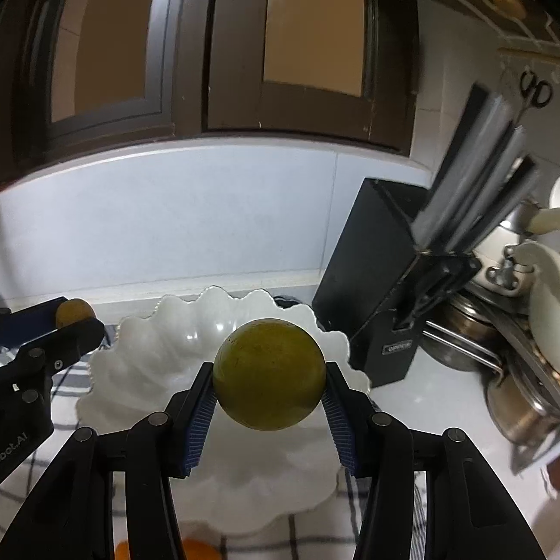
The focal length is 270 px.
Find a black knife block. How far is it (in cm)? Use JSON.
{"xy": [376, 267], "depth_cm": 23.5}
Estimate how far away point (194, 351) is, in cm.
33.0
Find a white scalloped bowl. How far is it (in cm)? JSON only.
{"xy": [252, 477], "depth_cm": 21.0}
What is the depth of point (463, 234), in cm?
17.1
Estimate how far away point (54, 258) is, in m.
0.30
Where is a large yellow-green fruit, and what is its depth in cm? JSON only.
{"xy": [269, 368], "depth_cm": 9.4}
